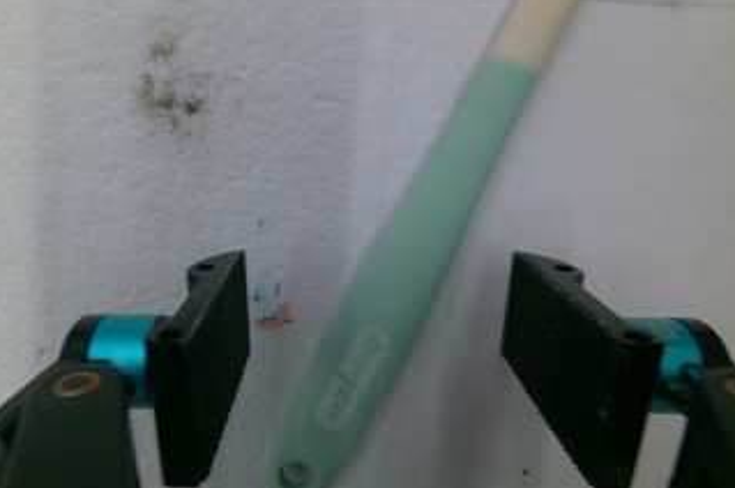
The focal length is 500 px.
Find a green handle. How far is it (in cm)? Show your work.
Location: (381, 314)
Edge pixels: (363, 263), (435, 299)
Span in pixels = √((435 − 363)² + (299 − 263)²) = 80 px
Actual span ≈ 1.8 cm
Distance from the camera = focal length × actual span ÷ span in pixels = 500 × 1.8 ÷ 80 = 11.2 cm
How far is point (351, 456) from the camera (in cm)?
11.7
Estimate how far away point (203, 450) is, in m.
0.07
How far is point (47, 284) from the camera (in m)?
0.11
